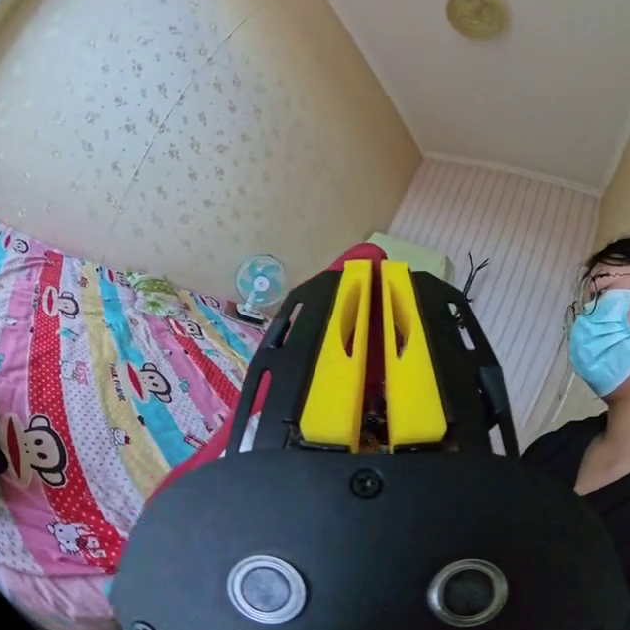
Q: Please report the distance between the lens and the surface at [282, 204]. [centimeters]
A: 214.8 centimeters.
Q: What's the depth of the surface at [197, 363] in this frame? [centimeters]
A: 122.6 centimeters.
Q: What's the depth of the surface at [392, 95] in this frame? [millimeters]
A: 2132 millimeters.
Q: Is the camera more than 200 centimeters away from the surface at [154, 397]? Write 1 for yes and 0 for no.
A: 0
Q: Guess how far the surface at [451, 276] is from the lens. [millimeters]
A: 2556 millimeters.
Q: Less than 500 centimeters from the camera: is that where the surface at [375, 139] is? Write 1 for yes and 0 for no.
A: 1
